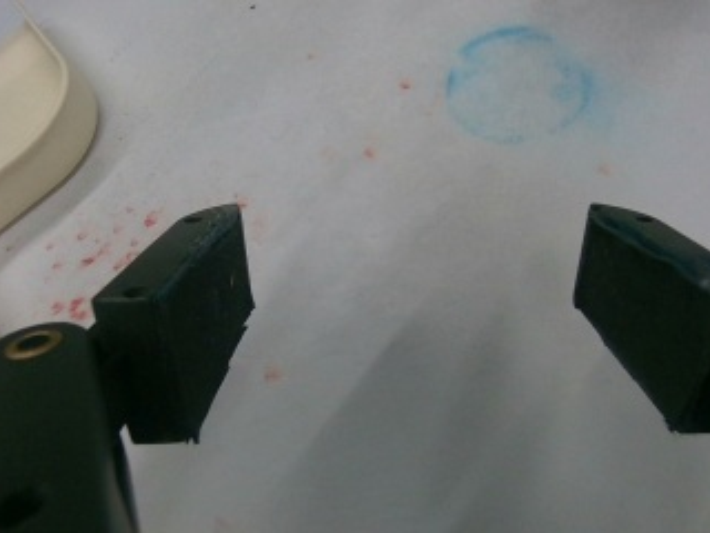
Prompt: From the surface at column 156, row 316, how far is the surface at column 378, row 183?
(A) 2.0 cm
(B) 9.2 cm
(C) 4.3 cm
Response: B

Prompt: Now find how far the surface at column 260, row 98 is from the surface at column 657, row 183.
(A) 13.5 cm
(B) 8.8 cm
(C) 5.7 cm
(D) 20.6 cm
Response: A

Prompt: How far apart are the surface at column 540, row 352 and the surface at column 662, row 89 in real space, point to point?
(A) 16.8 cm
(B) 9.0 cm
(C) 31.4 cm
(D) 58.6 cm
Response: B

